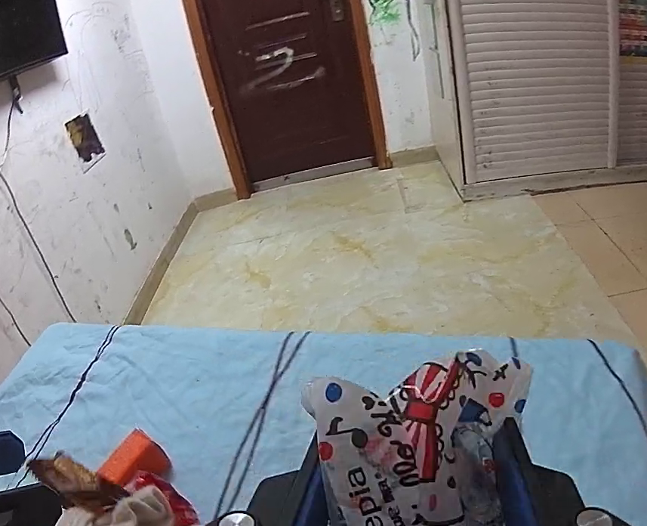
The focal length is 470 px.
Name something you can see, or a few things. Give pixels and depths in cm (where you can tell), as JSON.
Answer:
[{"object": "blue cloth", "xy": [230, 382], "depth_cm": 32.9}, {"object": "red wrapper", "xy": [162, 484]}, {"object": "brown snack wrapper", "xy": [72, 476], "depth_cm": 13.9}]

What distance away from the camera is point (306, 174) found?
8.809 feet

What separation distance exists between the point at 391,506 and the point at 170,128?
8.861 ft

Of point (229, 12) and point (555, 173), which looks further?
point (229, 12)

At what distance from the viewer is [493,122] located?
1.844 m

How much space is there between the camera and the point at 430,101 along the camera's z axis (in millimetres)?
2303

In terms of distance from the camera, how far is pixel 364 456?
9.0 centimetres

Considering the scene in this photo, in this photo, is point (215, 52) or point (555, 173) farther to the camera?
point (215, 52)

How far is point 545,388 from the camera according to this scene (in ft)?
0.823

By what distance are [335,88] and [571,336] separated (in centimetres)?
179.6

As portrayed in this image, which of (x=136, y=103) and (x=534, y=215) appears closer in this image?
(x=534, y=215)

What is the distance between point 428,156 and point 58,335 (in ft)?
7.777

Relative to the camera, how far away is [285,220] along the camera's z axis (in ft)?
7.566

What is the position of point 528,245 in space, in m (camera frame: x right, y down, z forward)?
(0.782, -0.082, 1.668)

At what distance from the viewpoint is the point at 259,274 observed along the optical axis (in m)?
1.949

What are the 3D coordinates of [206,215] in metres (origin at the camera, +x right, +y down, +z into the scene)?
(-0.685, -0.286, 2.640)

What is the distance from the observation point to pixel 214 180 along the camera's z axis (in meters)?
2.685

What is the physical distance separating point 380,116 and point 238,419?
7.710ft
